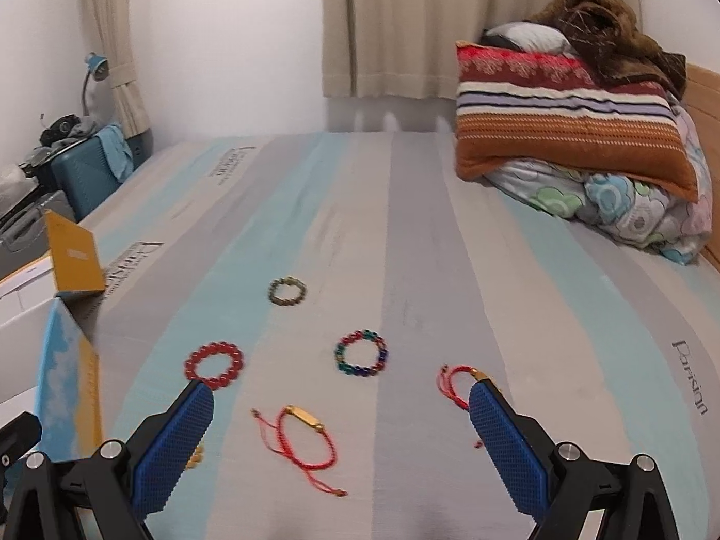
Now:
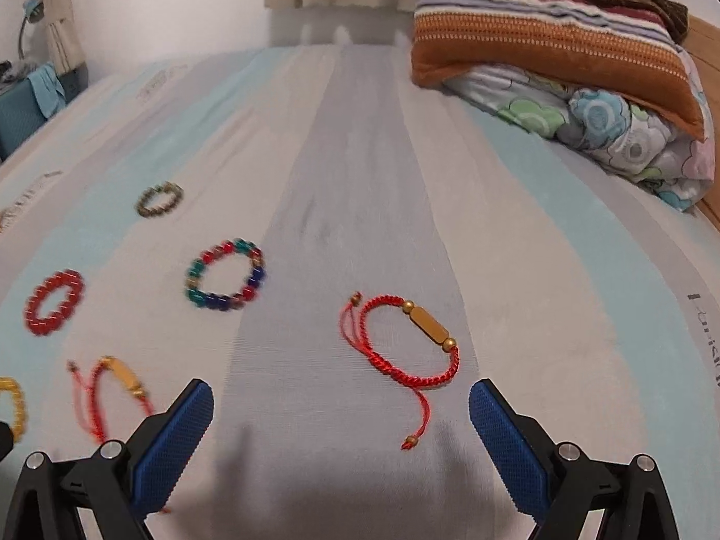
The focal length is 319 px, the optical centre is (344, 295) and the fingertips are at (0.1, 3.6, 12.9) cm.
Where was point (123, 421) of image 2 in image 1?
[308, 449]
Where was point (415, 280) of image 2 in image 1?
[476, 354]
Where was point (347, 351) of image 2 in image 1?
[443, 399]
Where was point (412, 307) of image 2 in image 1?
[476, 372]
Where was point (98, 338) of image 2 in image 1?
[273, 394]
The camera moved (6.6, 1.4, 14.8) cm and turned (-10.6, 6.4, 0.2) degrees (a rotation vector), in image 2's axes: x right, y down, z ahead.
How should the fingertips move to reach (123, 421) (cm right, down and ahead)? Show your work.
Match in image 1: (308, 449)
Lens distortion: too large to triangulate
Depth ≈ 14.6 cm
Right of the camera ≈ -13.3 cm
Down from the camera ≈ 7.5 cm
From the fingertips = (right, down, depth) − fingertips = (-13.3, 7.5, 14.6) − (0.1, 3.6, 12.9) = (-13.4, 3.9, 1.7) cm
Would closing now pinch that exact spot? no
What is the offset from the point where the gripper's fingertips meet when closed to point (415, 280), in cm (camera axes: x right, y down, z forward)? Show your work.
Match in image 1: (476, 354)
Lens distortion: too large to triangulate
Depth ≈ 22.5 cm
Right of the camera = (x − centre x) × depth ÷ focal length = (415 − 344) × 22.5 ÷ 319 = 5.0 cm
Down from the camera = (y − centre y) × depth ÷ focal length = (280 − 295) × 22.5 ÷ 319 = -1.1 cm
From the fingertips = (right, down, depth) − fingertips = (5.0, -1.1, 22.5) − (0.1, 3.6, 12.9) = (4.9, -4.7, 9.6) cm
Would closing now pinch that exact spot? no
